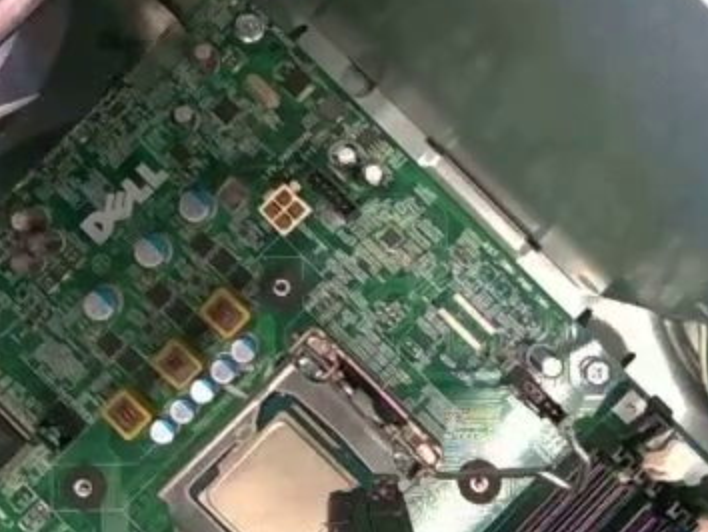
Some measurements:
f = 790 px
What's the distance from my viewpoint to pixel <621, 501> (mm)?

around 220 millimetres

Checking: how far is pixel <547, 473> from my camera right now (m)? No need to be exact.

around 0.22 metres

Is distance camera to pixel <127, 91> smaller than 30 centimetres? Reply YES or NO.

YES

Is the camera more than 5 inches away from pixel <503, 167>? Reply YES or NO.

YES

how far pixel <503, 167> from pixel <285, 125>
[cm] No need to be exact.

around 6 centimetres

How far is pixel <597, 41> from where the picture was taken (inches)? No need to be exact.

around 4 inches

